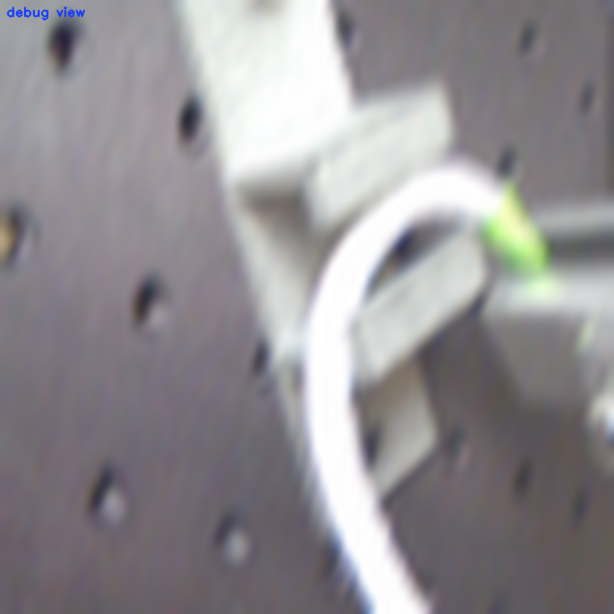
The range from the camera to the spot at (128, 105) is 5 in.
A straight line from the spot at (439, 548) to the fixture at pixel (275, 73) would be 3 in long.
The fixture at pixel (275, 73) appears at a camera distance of 6 in.
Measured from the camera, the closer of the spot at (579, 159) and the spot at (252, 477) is the spot at (252, 477).
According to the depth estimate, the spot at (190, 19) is 5 in from the camera.
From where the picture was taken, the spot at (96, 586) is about 5 in away.
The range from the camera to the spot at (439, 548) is 7 in.
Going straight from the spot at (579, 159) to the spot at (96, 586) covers 5 in.
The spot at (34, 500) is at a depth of 5 in.
